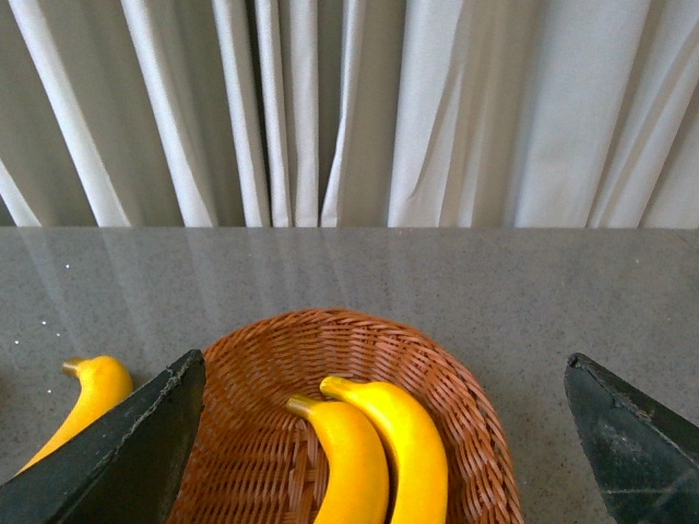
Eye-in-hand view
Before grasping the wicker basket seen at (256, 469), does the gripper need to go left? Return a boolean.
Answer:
True
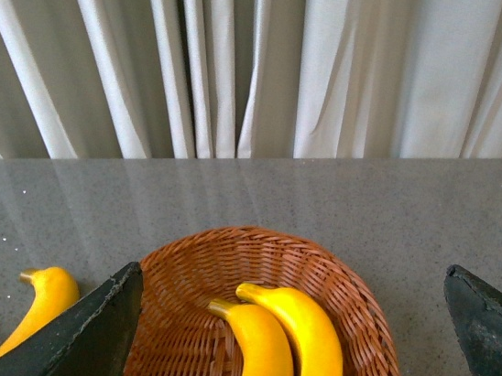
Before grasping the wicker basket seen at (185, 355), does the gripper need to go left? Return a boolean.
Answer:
True
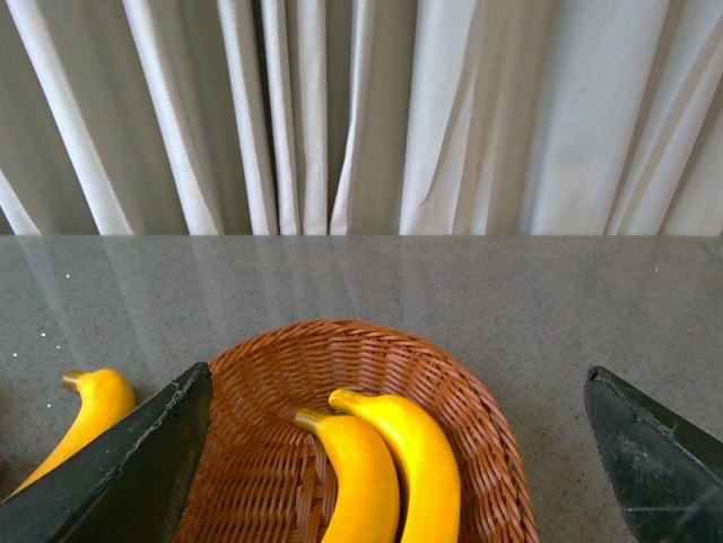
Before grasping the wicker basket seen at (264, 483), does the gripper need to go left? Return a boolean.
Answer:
True
